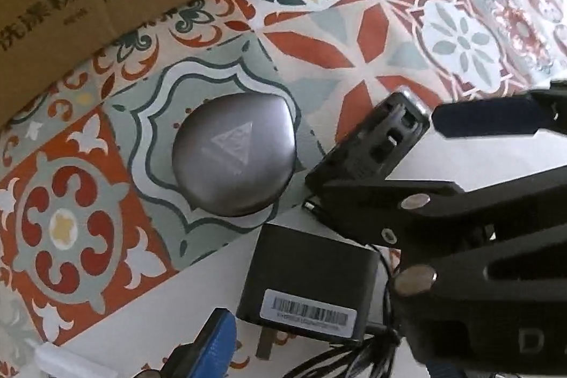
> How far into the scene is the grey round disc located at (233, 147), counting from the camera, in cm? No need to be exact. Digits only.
13
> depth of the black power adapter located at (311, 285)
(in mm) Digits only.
132
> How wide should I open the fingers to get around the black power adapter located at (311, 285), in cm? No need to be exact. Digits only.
5
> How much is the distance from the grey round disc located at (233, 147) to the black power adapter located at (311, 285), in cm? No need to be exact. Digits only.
6
